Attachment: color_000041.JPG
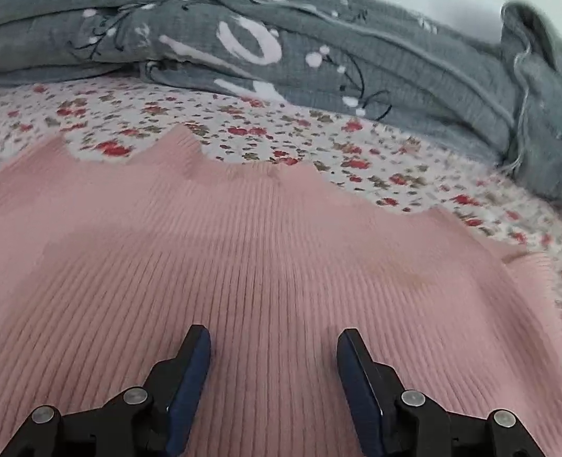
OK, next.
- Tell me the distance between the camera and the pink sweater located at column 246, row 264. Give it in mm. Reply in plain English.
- It's 148 mm away.
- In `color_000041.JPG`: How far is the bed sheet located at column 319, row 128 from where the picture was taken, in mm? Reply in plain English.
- Maybe 392 mm.
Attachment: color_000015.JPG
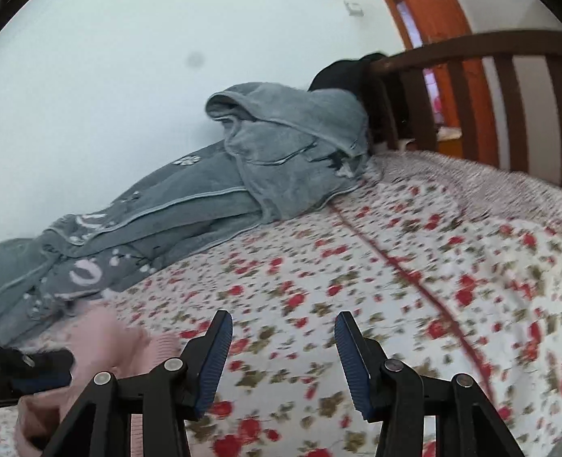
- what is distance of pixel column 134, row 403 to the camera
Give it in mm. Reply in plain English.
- 54 mm from the camera.
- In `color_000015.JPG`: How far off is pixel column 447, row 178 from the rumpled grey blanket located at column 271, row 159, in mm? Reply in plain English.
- They're about 363 mm apart.
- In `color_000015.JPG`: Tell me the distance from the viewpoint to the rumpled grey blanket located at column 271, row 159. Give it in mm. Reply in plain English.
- Maybe 511 mm.
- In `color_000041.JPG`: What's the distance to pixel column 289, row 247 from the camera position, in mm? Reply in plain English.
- 164 mm from the camera.
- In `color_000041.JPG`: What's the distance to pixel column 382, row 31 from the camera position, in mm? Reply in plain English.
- 399 mm, roughly.
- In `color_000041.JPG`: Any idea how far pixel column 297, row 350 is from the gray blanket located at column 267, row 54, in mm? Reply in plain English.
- approx 404 mm
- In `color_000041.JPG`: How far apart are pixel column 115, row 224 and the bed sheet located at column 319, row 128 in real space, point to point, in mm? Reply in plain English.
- That's roughly 302 mm.
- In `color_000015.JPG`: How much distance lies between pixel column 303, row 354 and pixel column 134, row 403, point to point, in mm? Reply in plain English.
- That's roughly 157 mm.
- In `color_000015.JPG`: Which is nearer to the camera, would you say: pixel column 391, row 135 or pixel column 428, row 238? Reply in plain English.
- Pretty sure it's pixel column 428, row 238.
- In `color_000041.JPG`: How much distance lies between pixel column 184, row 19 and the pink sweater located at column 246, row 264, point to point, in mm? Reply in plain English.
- Looks like 397 mm.
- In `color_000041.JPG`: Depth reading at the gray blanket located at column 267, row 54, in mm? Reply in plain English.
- It's 399 mm away.
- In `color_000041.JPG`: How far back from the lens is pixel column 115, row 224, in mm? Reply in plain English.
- Maybe 151 mm.
